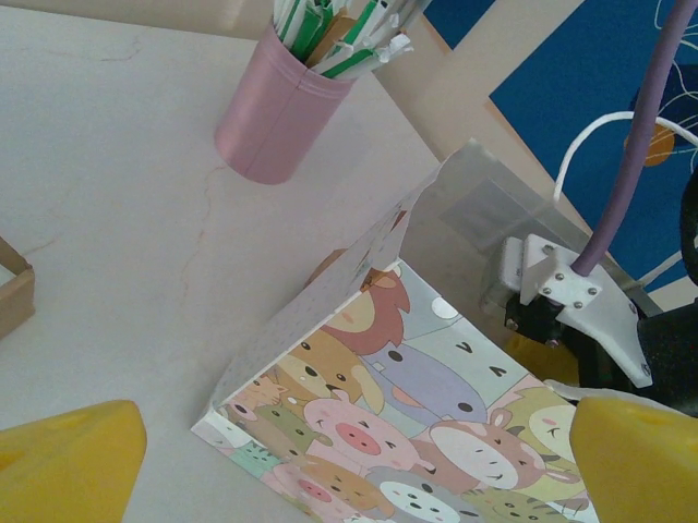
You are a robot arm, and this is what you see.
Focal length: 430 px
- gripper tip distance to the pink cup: 38.5 cm
